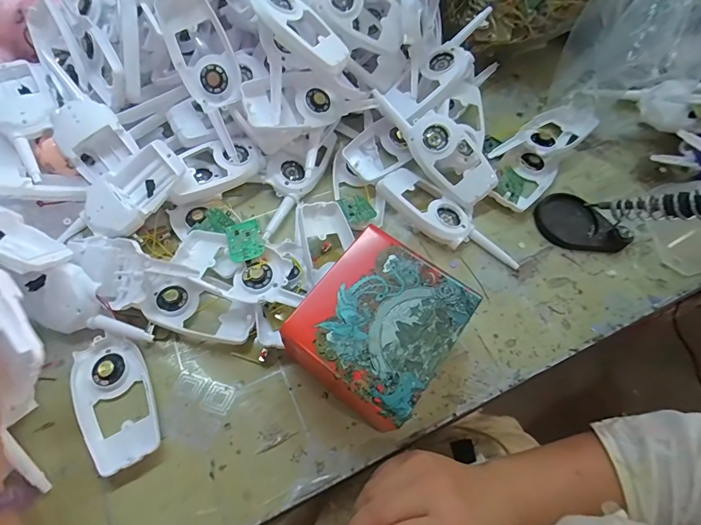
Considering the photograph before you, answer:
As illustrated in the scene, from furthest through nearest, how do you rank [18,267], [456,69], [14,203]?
[456,69] → [14,203] → [18,267]

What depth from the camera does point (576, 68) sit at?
1.531ft

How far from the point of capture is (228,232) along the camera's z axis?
14.71 inches

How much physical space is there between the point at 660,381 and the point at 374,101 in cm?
102.5

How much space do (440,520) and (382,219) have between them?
0.888 ft

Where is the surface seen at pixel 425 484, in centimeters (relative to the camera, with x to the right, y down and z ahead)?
(4.8, 14.6, 27.0)

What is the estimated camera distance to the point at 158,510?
31.0 cm

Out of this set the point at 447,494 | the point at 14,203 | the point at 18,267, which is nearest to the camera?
the point at 447,494

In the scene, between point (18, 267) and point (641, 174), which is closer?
point (18, 267)

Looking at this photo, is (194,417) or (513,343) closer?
(194,417)

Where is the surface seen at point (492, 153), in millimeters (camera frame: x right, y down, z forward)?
(160, -125, 446)

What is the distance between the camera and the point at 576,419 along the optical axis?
1047 millimetres

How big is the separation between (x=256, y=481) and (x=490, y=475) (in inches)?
7.19

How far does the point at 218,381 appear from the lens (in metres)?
0.352

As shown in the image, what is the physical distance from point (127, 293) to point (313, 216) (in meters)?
0.193

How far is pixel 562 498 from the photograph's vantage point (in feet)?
0.968

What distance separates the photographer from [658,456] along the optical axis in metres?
0.316

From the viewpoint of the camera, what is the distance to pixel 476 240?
16.94 inches

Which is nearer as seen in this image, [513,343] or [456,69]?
[513,343]

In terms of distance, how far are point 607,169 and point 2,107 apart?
677 millimetres

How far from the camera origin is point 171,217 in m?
0.401

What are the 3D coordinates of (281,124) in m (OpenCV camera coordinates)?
(-0.073, -0.145, 0.398)

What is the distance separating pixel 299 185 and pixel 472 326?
23.1 centimetres
